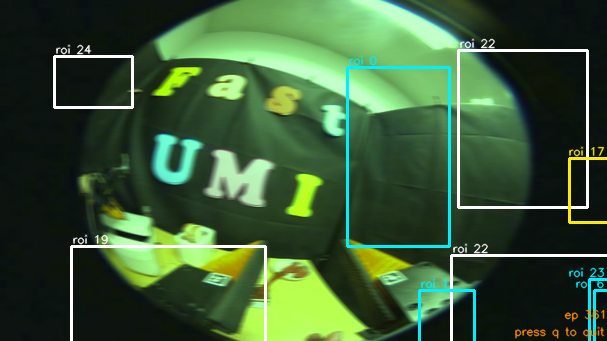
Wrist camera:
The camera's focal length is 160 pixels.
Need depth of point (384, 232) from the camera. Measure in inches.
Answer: 28.9 inches
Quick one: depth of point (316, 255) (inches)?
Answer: 37.7 inches
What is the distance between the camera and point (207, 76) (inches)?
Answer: 26.6 inches
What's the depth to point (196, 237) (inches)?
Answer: 18.2 inches
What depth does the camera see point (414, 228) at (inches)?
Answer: 23.4 inches
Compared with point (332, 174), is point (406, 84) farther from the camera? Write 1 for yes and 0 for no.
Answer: 1
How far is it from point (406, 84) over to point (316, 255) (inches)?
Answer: 133.8 inches
